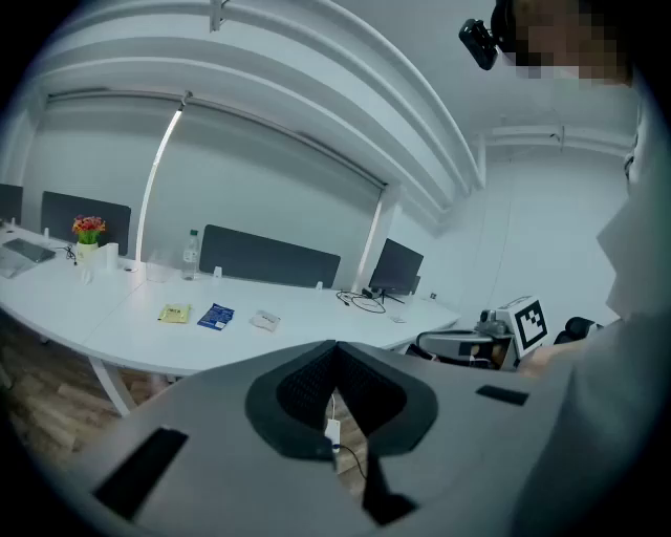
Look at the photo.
Say the depth of the pale wrapper at [265, 320]. In centimeters, please. A rough figure will do.
Answer:
50 cm.
From where this photo was taken, how far away is point [330, 263] in centimeters? A rough figure will do.
Answer:
103 cm.
quick q: the blue packet at [216, 316] farther from cam than point [426, 316]?
Answer:
No.
Which one is farther, camera-wise: point [366, 176] or point [250, 202]?
Answer:
Point [366, 176].
Check: point [467, 175] nearer than 350 cm to camera?
Answer:
Yes.
What distance separates point [298, 285] from the camera in centimeters? A rough figure will do.
Answer:
95 cm.
